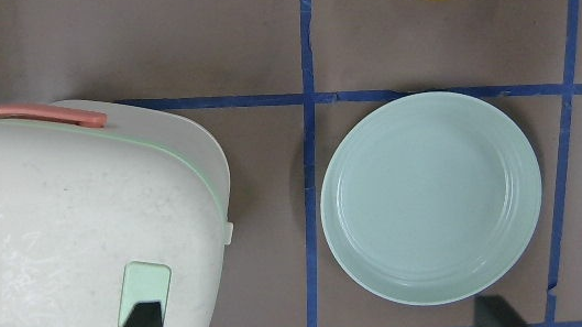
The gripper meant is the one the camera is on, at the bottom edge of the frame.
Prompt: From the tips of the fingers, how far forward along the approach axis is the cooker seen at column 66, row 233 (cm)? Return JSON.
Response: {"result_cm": 12.4}

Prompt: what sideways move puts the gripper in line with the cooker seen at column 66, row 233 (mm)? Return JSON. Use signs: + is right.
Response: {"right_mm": -130}

